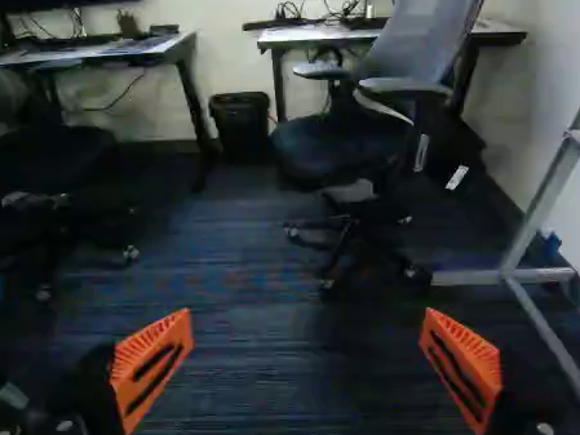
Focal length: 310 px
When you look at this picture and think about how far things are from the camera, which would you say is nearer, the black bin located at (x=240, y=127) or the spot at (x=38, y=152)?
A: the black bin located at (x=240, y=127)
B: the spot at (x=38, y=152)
B: the spot at (x=38, y=152)
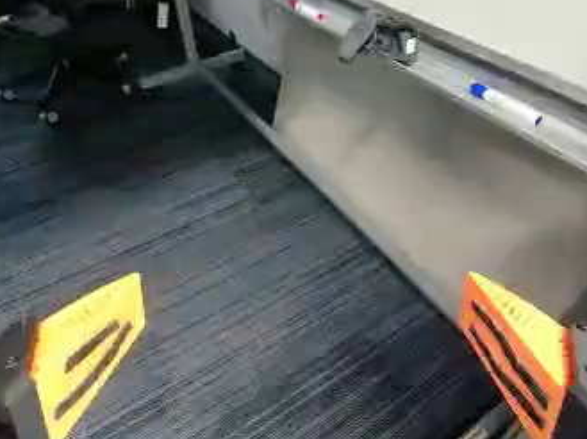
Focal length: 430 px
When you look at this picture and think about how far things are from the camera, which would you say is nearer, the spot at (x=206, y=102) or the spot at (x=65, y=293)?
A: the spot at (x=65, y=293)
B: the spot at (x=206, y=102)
A: the spot at (x=65, y=293)
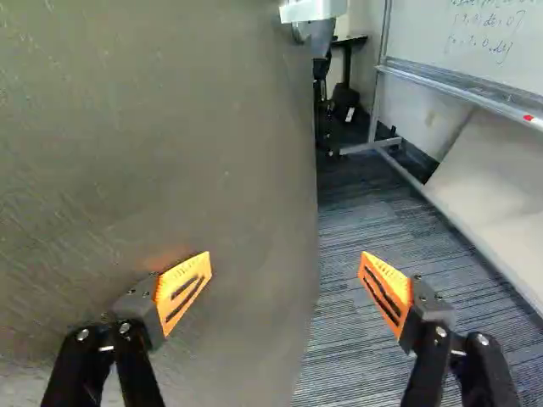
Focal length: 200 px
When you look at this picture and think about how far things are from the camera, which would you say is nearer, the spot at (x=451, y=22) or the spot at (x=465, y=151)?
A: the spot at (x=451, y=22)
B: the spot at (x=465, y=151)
A: the spot at (x=451, y=22)
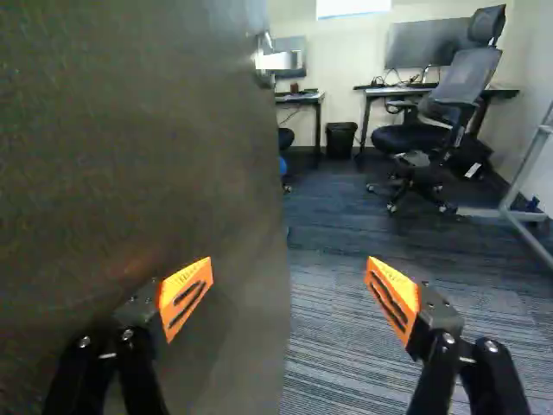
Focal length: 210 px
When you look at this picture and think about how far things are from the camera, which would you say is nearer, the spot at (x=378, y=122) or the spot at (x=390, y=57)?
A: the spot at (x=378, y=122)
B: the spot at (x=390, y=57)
B: the spot at (x=390, y=57)
